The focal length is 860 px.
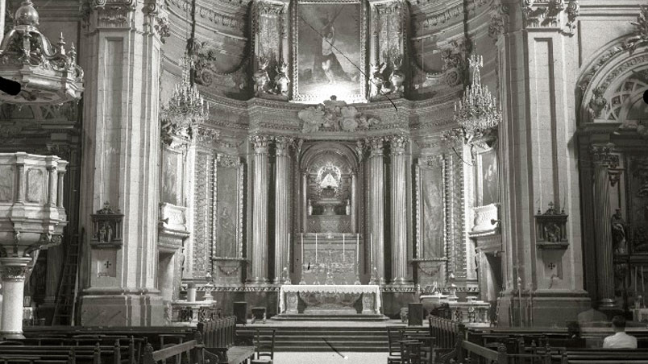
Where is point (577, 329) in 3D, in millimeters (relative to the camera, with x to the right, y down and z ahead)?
(3061, 1786, 10336)

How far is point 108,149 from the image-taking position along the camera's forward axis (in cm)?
1720

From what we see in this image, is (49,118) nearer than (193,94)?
Yes

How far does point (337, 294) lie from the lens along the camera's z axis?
23.2 meters

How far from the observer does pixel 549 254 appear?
1720cm

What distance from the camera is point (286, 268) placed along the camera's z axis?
23938 millimetres

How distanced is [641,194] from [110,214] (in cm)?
1103

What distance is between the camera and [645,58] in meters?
18.1

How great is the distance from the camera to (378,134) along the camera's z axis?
24.6 meters

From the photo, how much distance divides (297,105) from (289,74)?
1134 millimetres

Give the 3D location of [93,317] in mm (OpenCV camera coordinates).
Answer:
(-4481, 2636, 16609)

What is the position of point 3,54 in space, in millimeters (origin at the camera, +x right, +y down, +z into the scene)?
(-4521, -1803, 12078)

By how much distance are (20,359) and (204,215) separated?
15.4 m

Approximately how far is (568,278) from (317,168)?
9.82 metres

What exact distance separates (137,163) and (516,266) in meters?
7.97

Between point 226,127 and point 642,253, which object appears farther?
point 226,127

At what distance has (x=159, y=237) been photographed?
20375mm

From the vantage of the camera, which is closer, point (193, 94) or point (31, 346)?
point (31, 346)

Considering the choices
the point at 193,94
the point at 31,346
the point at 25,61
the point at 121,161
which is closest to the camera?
the point at 31,346

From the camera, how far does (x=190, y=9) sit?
23.5 meters

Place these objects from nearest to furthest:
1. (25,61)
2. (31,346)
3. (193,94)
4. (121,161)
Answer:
1. (31,346)
2. (25,61)
3. (121,161)
4. (193,94)

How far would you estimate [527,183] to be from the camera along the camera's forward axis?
57.2 feet

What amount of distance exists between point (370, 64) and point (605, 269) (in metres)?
10.3
